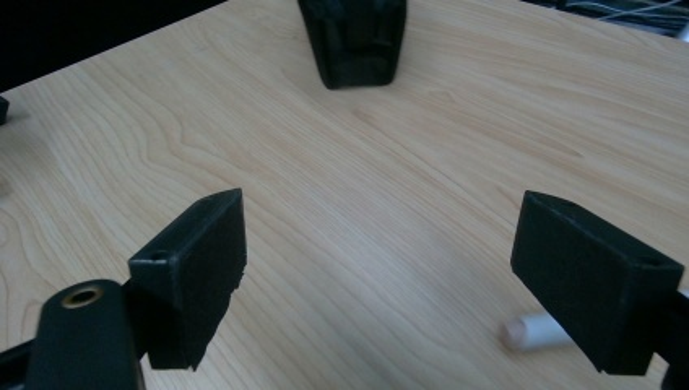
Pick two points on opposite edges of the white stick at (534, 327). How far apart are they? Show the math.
Real size ≈ 1.4 cm
Endpoints: (532, 314), (538, 349)
Size in the image = √((538 - 532)² + (349 - 314)²) = 36 px
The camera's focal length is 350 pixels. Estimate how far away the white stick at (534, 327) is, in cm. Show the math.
Depth = focal length · real size / size in the image = 350 · 1.4 / 36 = 13.6 cm
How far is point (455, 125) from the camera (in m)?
0.25
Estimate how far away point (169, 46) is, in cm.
35.7
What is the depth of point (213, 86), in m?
0.30
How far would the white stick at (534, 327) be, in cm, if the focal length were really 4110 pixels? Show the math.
Depth = focal length · real size / size in the image = 4110 · 1.4 / 36 = 159.8 cm
